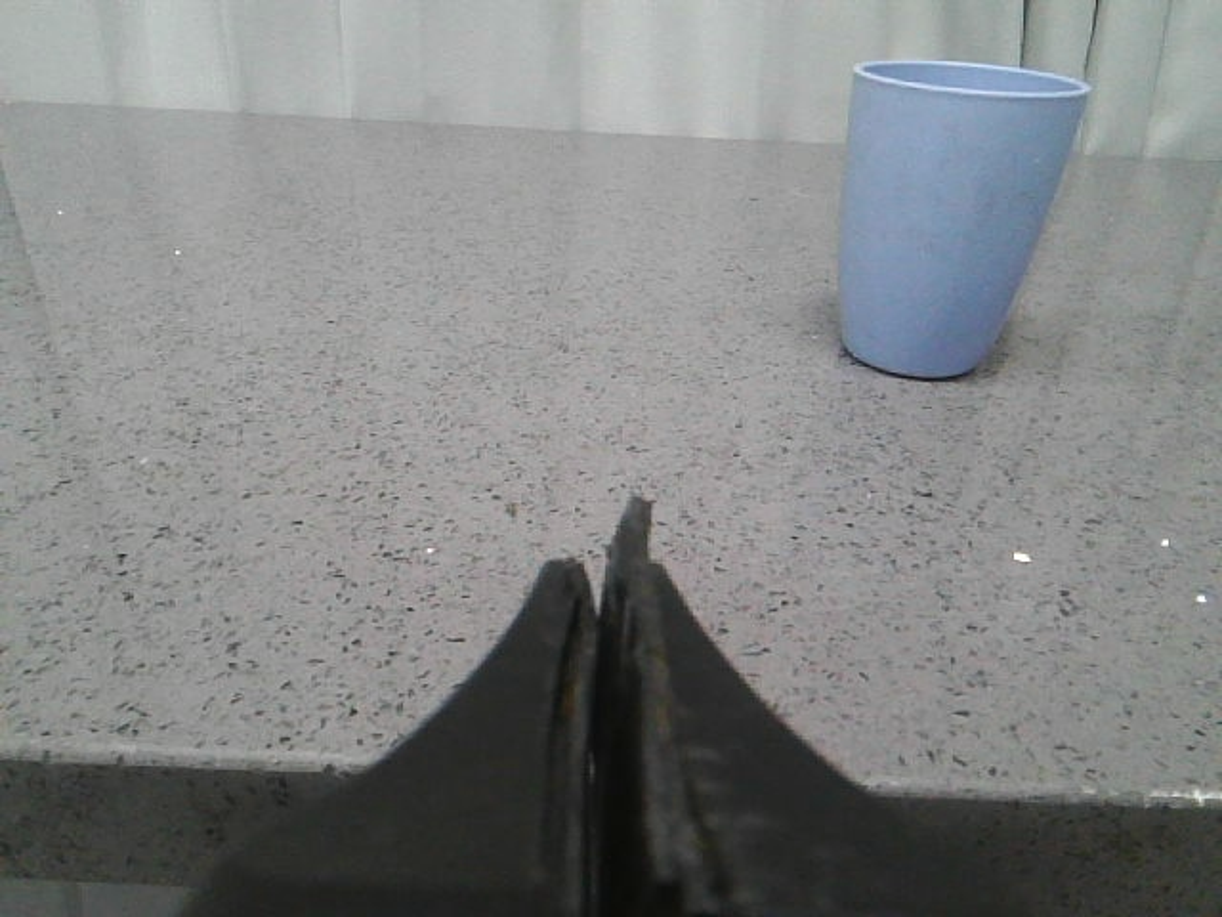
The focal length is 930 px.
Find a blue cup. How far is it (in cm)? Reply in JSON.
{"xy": [957, 144], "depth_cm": 30.4}
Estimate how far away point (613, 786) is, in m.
0.096
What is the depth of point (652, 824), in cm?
7.1
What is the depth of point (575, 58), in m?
0.731
